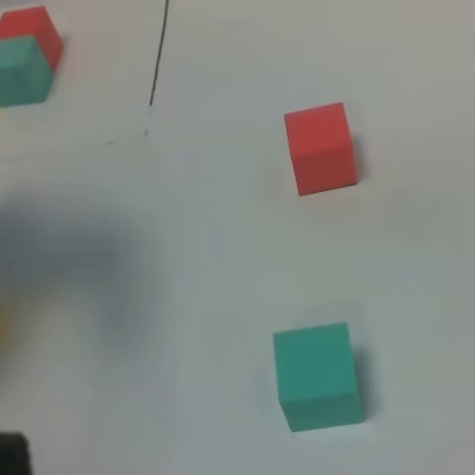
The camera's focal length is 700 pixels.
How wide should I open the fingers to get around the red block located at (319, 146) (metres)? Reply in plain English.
Around 0.040 m, I'd say.
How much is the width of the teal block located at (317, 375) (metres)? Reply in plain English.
Around 0.039 m across.
